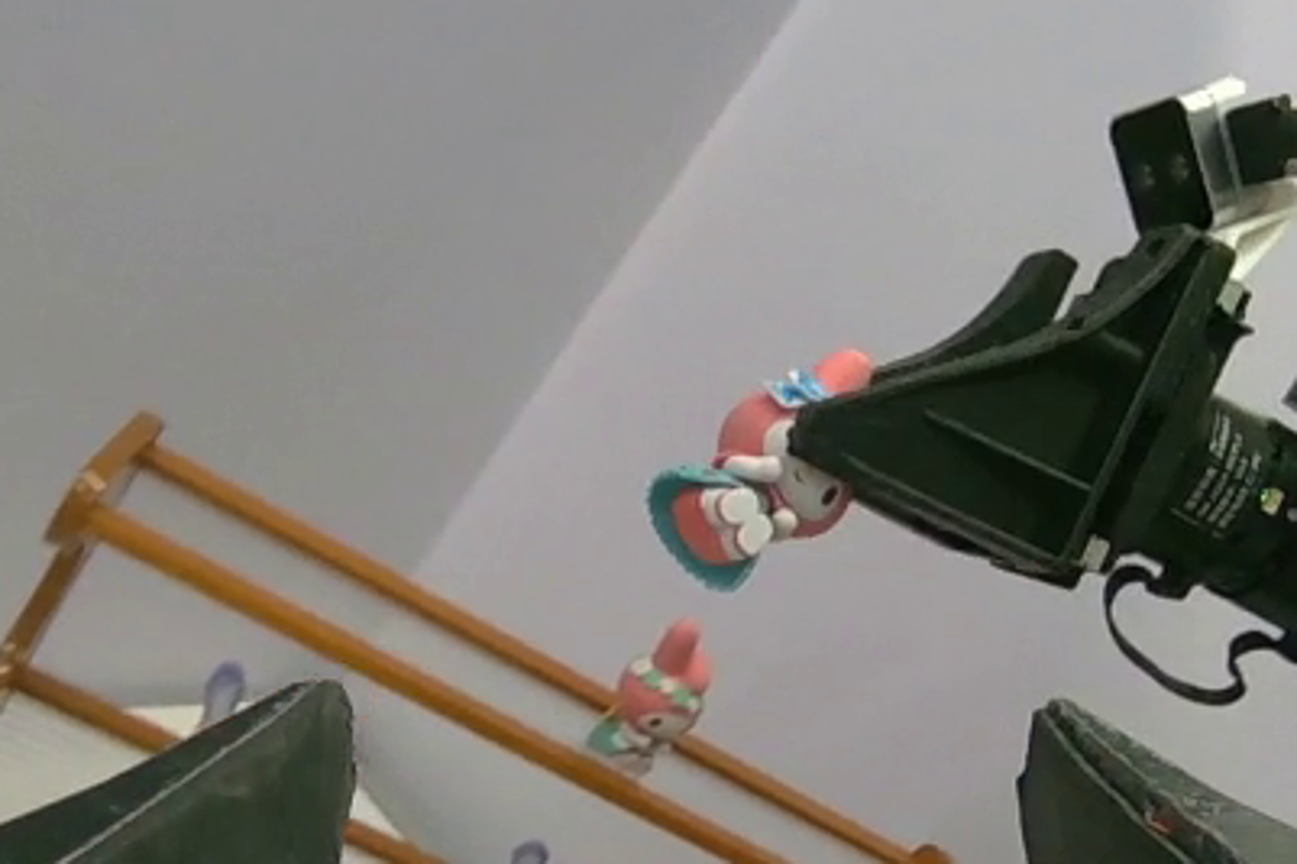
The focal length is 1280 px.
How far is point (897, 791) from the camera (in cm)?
89.1
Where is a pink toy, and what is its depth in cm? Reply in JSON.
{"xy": [755, 496], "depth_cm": 34.3}
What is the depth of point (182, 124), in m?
0.68
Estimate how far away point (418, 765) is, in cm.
107.7
